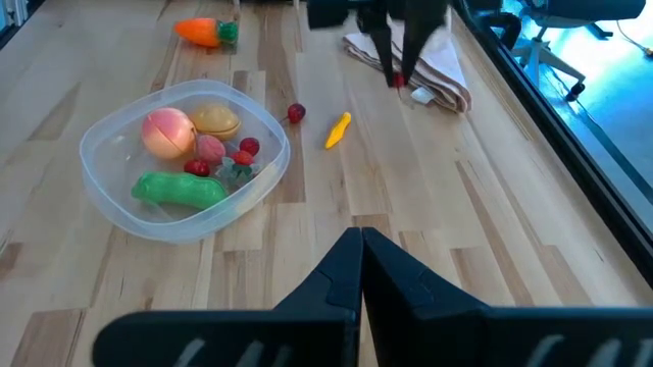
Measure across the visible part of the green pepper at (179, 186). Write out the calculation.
Actual size ≈ 2.9 cm
Endpoints: (177, 203), (181, 172)
Apparent size = √((181 - 177)² + (203 - 172)²) = 31 px
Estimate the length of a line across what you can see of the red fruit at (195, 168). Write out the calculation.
Actual size ≈ 2.5 cm
Endpoints: (184, 168), (209, 168)
Apparent size = 209 - 184 = 25 px
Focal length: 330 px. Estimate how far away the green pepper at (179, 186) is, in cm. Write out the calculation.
Distance = focal length · actual size / apparent size = 330 · 2.9 / 31 = 30.9 cm
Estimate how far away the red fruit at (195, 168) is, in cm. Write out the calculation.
Distance = focal length · actual size / apparent size = 330 · 2.5 / 25 = 33.0 cm
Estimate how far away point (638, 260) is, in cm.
31.9
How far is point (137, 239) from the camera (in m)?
0.298
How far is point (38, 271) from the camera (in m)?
0.274
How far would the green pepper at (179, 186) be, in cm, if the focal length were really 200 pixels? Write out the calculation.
Distance = focal length · actual size / apparent size = 200 · 2.9 / 31 = 18.7 cm
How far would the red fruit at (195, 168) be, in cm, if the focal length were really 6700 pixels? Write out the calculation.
Distance = focal length · actual size / apparent size = 6700 · 2.5 / 25 = 670.0 cm
